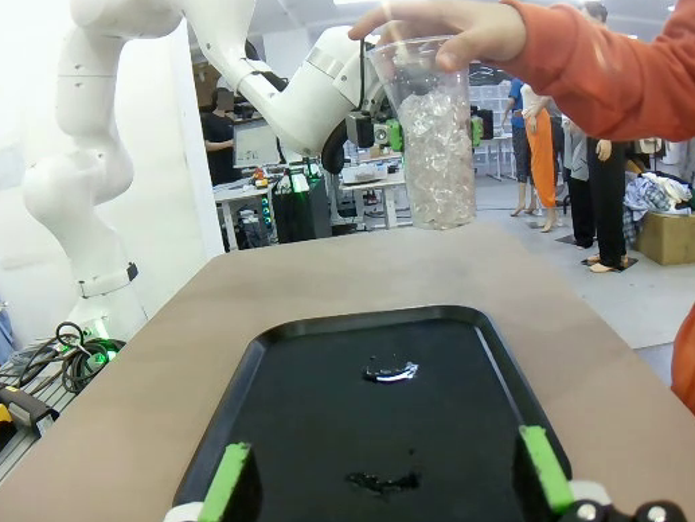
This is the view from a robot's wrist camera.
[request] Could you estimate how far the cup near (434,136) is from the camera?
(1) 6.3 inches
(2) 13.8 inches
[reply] (2)
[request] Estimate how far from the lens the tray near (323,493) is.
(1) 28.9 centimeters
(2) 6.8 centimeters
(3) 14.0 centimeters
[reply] (1)
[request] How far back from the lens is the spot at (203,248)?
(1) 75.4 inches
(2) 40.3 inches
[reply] (1)
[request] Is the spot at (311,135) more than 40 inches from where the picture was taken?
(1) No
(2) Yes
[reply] (1)
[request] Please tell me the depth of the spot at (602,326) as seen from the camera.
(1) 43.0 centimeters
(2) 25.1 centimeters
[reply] (1)
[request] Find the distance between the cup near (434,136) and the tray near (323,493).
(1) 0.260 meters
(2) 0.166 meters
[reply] (1)
